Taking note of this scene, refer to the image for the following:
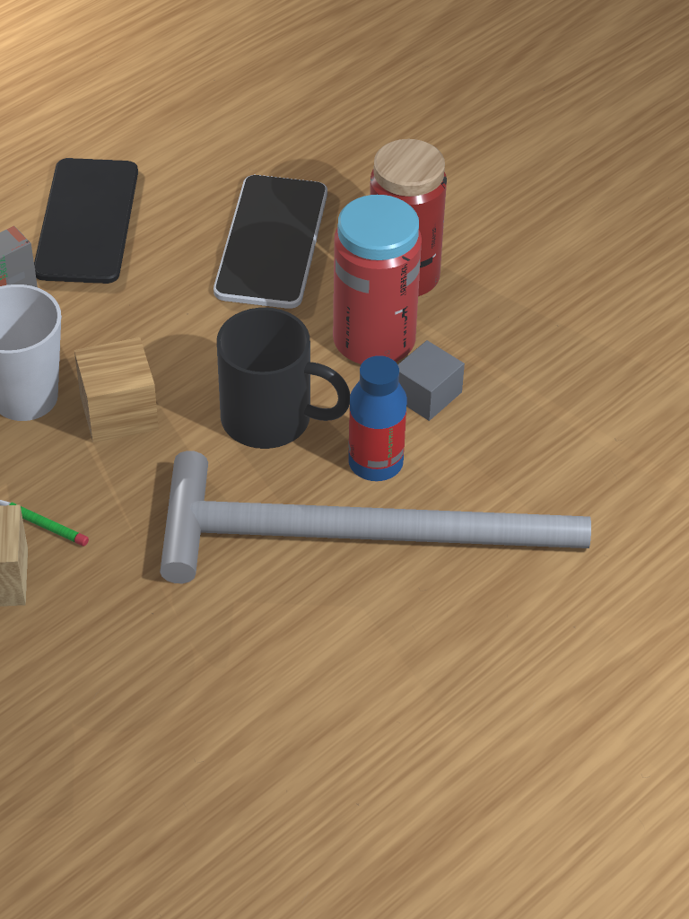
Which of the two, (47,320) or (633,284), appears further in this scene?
(633,284)

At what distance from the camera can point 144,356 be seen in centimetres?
156.7

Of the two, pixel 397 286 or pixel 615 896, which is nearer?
pixel 615 896

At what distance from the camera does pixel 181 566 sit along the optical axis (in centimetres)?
147.2

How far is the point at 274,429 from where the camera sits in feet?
5.122

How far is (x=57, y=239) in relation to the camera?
172.1 centimetres

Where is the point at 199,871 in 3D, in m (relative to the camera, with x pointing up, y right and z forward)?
(-0.279, -0.098, 1.329)

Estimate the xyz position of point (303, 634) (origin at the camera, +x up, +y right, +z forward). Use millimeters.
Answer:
(-129, -30, 1459)

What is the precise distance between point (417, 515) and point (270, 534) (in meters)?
0.114

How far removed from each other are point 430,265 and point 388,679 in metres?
0.400

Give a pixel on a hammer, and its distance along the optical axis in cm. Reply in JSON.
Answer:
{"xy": [340, 522], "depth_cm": 149.9}

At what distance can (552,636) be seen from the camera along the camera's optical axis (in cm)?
146.1

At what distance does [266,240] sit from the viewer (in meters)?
1.724

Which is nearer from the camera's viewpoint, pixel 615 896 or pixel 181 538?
pixel 615 896

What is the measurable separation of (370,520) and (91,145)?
0.526m

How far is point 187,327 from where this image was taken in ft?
5.461

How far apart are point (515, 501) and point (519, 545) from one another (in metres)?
0.051

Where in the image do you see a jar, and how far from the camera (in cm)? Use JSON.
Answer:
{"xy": [376, 278], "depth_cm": 155.4}

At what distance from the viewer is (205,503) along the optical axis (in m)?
1.506
